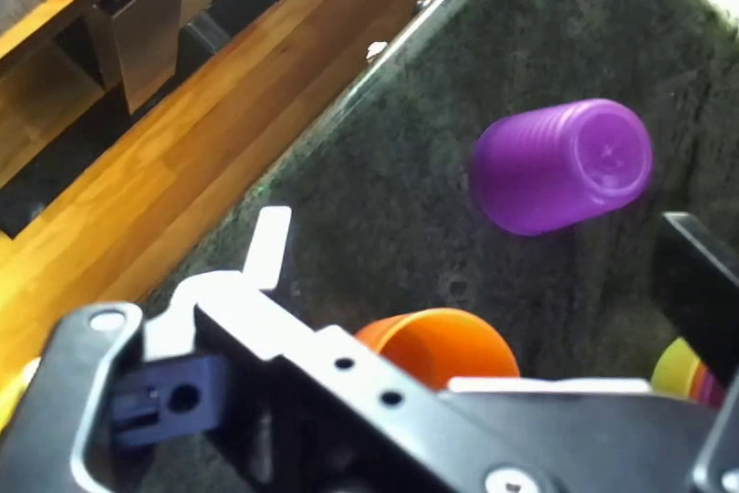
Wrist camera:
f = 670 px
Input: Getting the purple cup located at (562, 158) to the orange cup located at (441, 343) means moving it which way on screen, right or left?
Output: left
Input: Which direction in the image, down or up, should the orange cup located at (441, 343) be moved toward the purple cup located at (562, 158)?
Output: up
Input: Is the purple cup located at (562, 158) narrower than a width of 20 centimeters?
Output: yes
